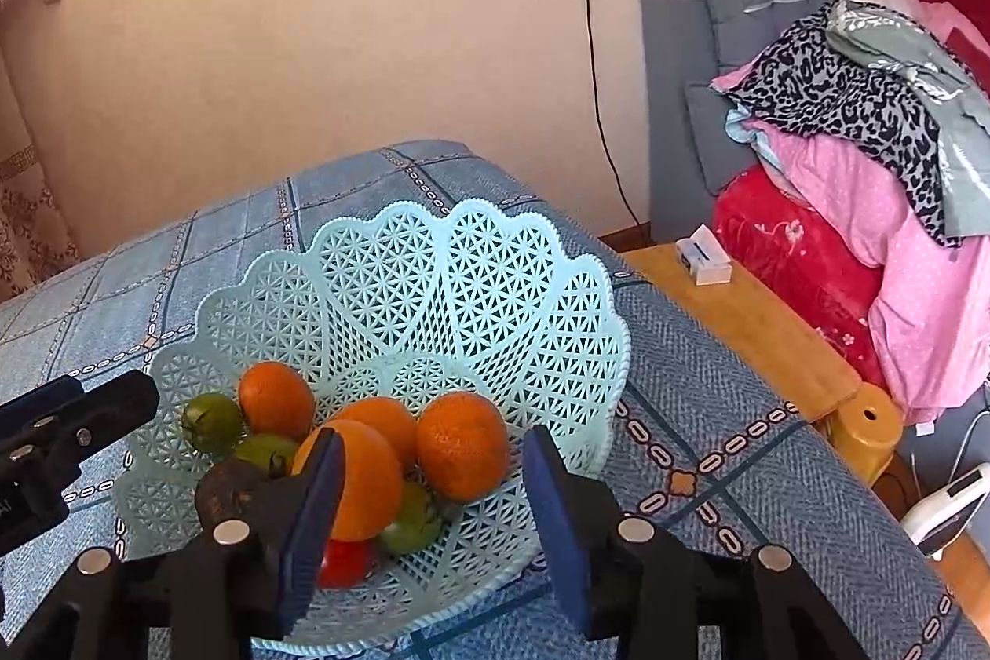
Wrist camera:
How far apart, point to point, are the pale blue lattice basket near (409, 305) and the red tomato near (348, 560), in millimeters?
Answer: 145 mm
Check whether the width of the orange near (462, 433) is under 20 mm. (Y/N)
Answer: N
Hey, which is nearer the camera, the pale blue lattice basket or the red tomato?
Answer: the red tomato
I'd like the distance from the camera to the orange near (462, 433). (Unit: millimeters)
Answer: 161 mm
